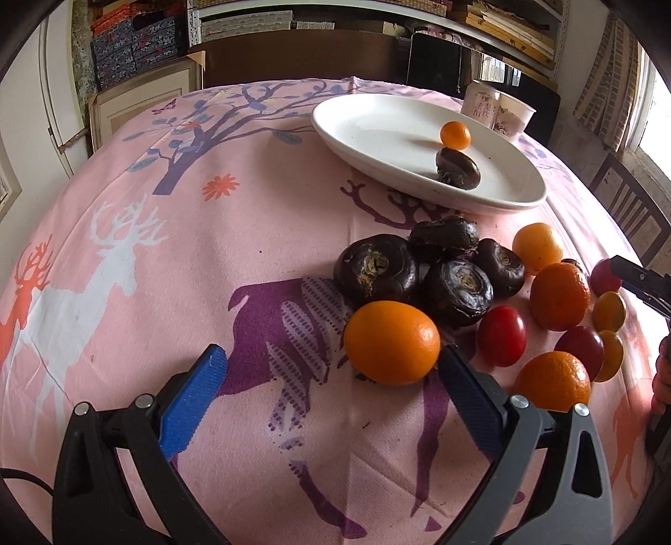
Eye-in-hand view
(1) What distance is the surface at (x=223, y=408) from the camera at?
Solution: 0.098 m.
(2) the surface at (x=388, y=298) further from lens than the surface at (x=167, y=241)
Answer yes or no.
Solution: No.
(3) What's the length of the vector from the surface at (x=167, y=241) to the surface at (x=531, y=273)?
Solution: 0.261 m.
